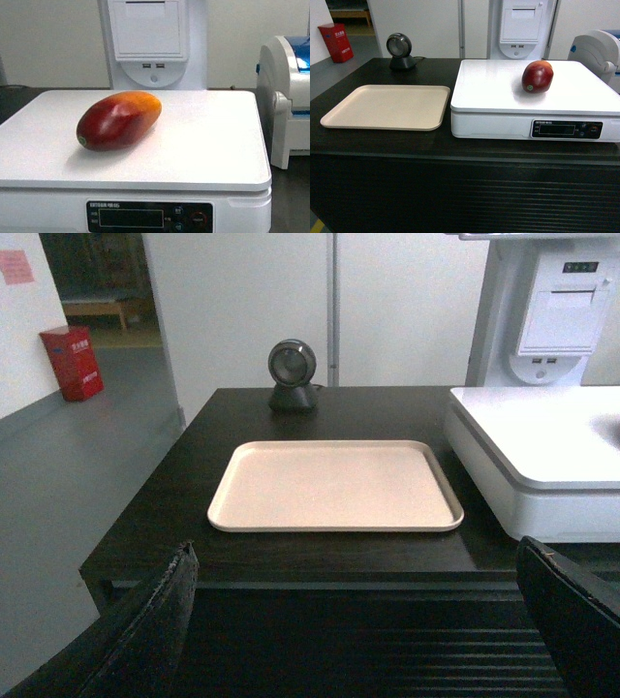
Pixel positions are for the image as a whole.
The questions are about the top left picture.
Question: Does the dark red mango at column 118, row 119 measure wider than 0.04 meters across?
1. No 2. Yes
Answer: 2

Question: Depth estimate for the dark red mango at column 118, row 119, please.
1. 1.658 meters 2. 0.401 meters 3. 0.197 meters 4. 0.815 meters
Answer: 2

